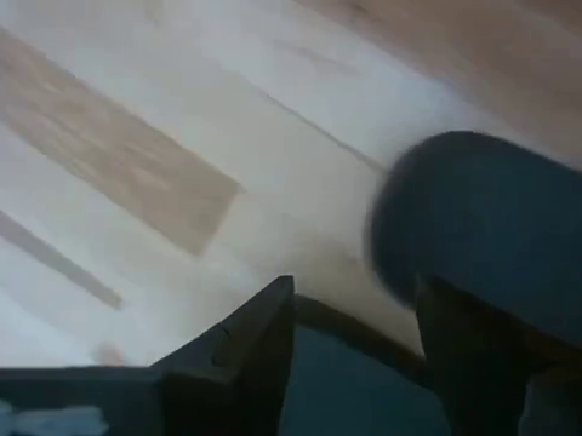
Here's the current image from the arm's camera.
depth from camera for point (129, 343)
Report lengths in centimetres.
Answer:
22.4 centimetres.
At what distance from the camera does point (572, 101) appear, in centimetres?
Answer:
15.2 centimetres.
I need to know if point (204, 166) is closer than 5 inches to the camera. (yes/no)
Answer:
No.
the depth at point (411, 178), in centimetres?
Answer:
16.7 centimetres.
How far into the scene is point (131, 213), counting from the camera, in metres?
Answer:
0.215 metres.
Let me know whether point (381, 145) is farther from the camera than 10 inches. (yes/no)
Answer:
No.
